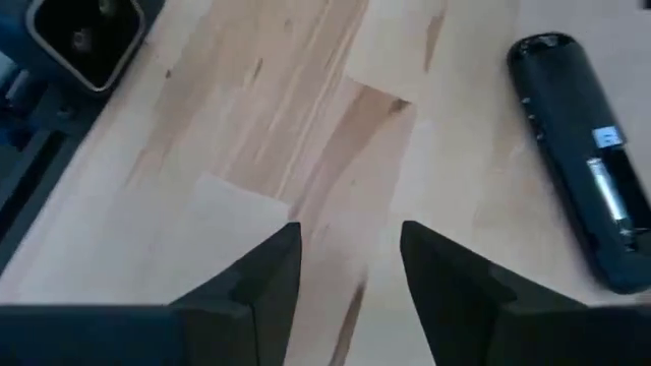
Question: Depth reading at the point at (35, 221)?
Answer: Approximately 12.1 centimeters

Question: Estimate how far from the lens the point at (634, 90) is.
Answer: Approximately 19.1 centimeters

Question: Guess how far the point at (251, 163) is from the lens.
Answer: Approximately 14.0 centimeters

